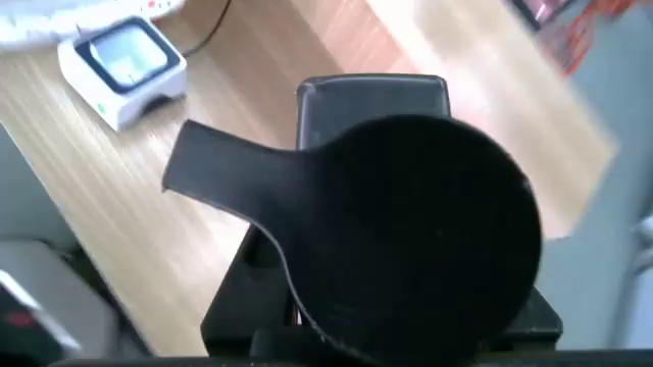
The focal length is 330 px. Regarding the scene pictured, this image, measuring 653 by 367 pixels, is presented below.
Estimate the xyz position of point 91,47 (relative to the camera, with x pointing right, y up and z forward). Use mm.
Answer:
(-266, 154, 374)

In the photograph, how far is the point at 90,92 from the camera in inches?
15.33

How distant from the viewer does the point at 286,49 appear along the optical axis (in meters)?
0.562

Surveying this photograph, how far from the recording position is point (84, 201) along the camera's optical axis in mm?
373

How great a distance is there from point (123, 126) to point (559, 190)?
1.636 ft

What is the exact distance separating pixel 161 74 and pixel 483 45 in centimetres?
36.9

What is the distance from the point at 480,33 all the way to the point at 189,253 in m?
0.420

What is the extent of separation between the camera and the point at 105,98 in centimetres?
37.8

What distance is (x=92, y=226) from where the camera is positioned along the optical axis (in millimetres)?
369

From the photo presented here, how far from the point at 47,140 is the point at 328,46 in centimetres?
44.2

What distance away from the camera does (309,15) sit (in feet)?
2.002

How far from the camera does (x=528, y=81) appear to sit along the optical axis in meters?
0.384

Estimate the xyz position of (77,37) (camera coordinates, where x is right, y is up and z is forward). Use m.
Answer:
(-0.287, 0.168, 0.380)

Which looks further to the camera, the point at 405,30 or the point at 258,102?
the point at 258,102

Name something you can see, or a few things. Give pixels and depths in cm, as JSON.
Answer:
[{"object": "white barcode scanner", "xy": [122, 66], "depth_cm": 38.1}]

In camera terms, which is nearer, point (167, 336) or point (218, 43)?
point (167, 336)

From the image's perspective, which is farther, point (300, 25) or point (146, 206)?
point (300, 25)

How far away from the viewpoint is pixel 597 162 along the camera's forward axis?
0.399 metres
